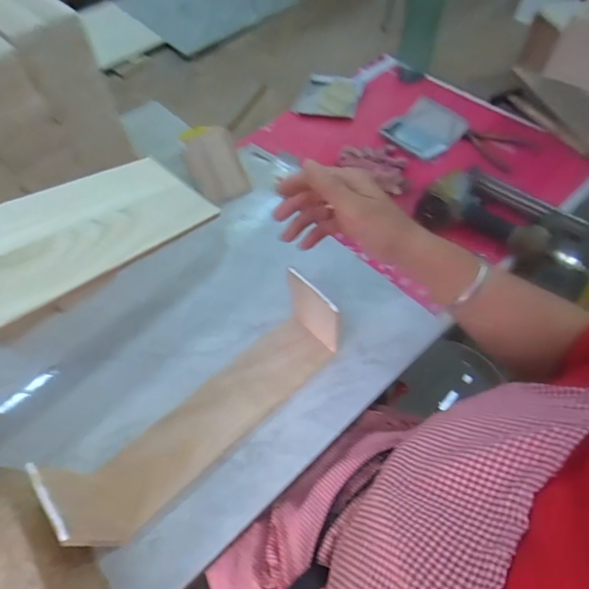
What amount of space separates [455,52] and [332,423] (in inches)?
38.75

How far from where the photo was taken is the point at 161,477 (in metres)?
0.47

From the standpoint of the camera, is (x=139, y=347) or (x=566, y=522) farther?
(x=139, y=347)

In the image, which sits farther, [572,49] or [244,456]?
[572,49]

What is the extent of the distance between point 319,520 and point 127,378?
315 mm

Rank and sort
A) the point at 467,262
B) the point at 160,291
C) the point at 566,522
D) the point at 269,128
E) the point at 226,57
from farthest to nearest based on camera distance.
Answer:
1. the point at 226,57
2. the point at 269,128
3. the point at 160,291
4. the point at 467,262
5. the point at 566,522

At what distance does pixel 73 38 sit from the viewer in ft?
1.70

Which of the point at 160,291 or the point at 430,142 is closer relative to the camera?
the point at 160,291

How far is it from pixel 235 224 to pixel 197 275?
110 millimetres

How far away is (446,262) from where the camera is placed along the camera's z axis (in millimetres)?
389

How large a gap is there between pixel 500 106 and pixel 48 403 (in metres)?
0.97

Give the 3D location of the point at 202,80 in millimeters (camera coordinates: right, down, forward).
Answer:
(-221, -511, 946)

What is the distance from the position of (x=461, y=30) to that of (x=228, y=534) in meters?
1.15

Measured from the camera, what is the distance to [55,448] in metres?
0.51

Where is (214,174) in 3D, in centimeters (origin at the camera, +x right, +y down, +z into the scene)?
(-14.3, -21.5, 70.7)

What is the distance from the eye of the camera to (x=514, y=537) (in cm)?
20.6

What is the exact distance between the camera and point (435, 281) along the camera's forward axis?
401 millimetres

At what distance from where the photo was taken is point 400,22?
0.95 m

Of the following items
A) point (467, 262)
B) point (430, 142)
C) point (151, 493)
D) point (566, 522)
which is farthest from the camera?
point (430, 142)

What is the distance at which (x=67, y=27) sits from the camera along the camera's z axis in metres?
0.50

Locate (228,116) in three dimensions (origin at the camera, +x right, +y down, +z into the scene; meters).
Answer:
(-0.162, -0.439, 0.977)

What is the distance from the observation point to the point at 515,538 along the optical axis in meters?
0.20

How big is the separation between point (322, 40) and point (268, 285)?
86.9 centimetres
